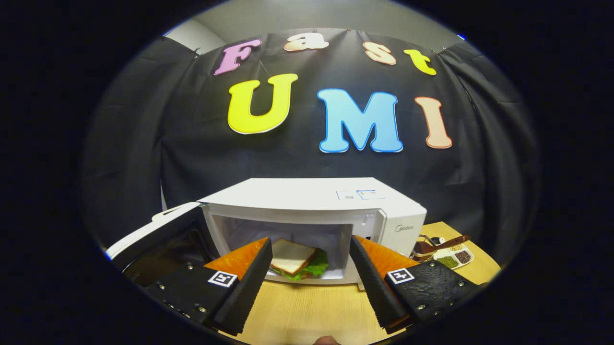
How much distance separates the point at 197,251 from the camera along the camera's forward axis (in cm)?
19.6

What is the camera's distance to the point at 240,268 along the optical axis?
3.35 inches

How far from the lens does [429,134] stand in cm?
51.1

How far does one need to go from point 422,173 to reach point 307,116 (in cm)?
55.3

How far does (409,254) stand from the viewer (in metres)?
0.203

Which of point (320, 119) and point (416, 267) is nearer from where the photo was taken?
point (416, 267)

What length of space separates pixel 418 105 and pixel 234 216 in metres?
0.822

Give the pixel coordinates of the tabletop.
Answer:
[307,311]

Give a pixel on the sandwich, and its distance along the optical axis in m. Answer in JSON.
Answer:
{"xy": [294, 263], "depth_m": 0.279}

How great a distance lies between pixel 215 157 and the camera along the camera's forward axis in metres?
0.604

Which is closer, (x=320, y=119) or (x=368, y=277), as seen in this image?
(x=368, y=277)

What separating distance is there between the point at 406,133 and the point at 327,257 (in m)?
0.593

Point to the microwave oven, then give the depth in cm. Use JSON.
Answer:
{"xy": [307, 211], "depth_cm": 22.8}

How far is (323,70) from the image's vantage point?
0.537 metres

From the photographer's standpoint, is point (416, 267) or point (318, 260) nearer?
point (416, 267)

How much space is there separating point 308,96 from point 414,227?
61.2cm

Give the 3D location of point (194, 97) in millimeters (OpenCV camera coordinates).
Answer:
(-633, -493, 574)

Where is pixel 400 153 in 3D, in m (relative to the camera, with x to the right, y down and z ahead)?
(0.372, -0.105, 0.538)

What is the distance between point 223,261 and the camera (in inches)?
3.50

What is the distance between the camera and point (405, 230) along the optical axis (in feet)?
0.635
